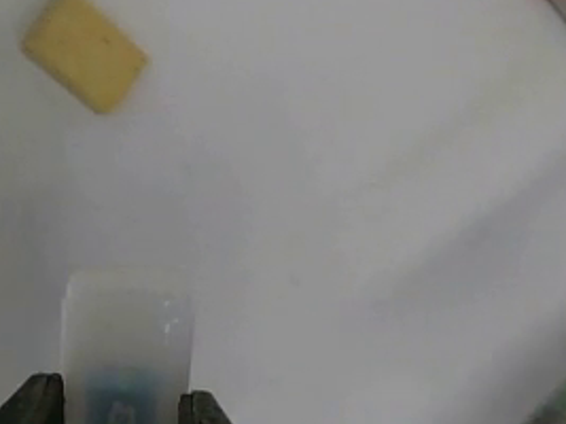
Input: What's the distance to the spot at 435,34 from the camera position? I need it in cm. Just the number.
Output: 34.1
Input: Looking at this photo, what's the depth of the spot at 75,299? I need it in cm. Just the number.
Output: 15.3
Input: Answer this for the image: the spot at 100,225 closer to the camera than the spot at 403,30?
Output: yes
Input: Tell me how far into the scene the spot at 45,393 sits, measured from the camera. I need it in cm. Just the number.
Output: 12.9
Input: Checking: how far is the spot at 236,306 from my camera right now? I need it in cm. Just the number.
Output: 29.7
